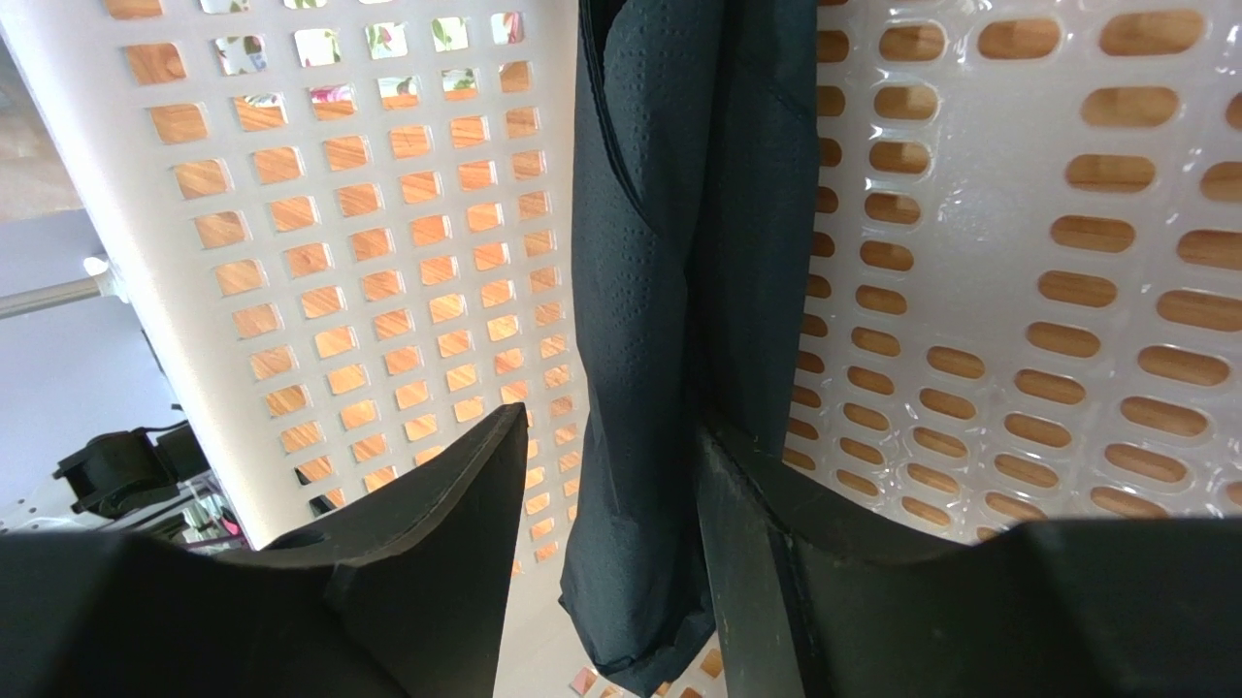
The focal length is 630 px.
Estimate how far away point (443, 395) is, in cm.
17.2
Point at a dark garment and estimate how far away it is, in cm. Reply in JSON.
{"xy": [696, 153], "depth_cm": 11.0}
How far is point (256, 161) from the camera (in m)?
0.129
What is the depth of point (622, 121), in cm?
10.7
